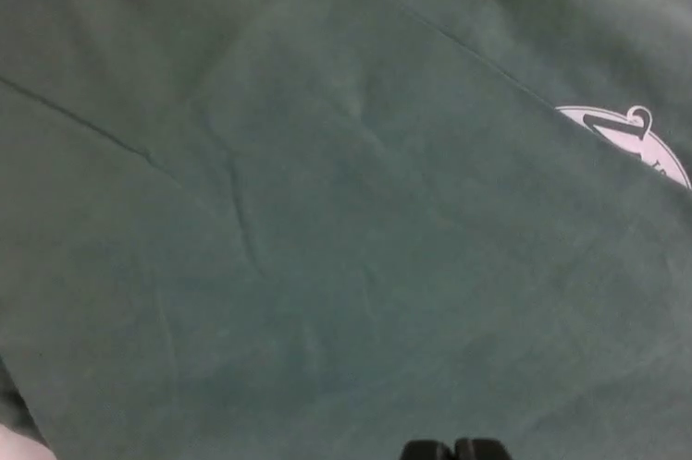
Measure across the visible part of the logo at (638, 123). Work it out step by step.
True span ≈ 1.7 cm
Edges: (623, 149), (647, 109)
Span in the image = √((647 - 623)² + (149 - 109)²) = 47 px
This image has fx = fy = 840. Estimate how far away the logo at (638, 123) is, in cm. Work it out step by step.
Distance = focal length × true span / span in the image = 840 × 1.7 / 47 = 30.4 cm
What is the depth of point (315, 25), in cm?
30.8
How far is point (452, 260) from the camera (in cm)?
28.0
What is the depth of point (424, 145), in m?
0.292
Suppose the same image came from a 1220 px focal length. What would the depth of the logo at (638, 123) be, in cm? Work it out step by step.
Distance = focal length × true span / span in the image = 1220 × 1.7 / 47 = 44.1 cm
